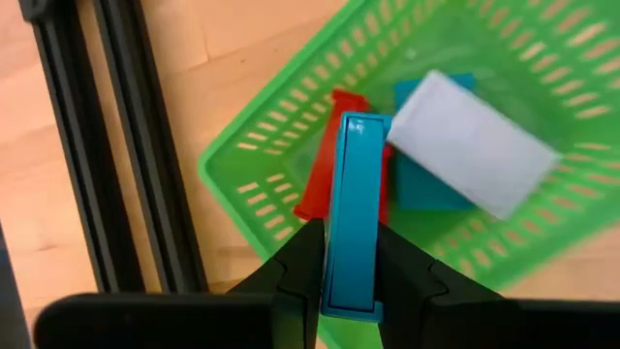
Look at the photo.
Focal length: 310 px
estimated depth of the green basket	131 millimeters
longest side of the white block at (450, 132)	62 millimeters
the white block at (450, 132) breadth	35 millimeters
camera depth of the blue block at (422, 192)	151 millimeters
